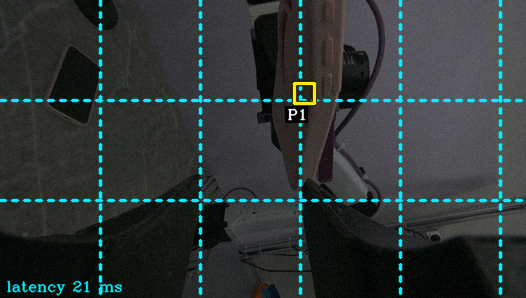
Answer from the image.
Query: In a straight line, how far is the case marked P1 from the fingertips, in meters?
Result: About 0.06 m.
